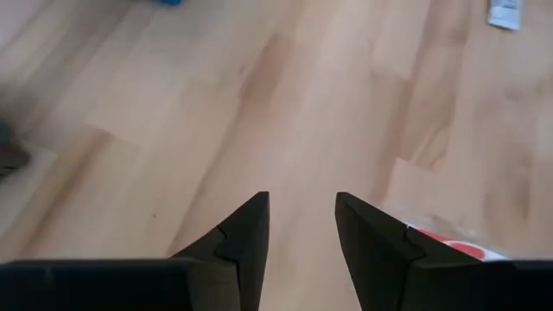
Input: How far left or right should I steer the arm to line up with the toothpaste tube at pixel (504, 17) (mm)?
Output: right by 242 mm
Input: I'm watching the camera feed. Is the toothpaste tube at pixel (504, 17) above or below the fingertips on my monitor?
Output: above
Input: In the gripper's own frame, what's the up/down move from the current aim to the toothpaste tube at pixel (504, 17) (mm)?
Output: up by 98 mm
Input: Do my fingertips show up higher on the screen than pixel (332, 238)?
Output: yes
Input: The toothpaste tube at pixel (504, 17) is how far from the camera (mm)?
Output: approximately 311 mm
